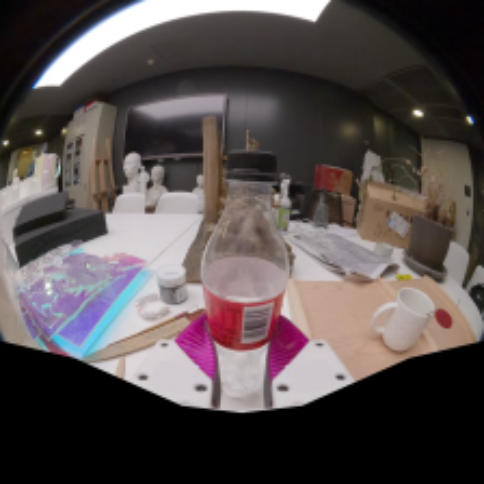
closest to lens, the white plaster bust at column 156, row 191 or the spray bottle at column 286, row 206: The spray bottle.
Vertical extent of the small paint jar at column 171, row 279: 5.8cm.
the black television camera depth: 197.7cm.
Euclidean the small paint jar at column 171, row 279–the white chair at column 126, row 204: 158.9cm.
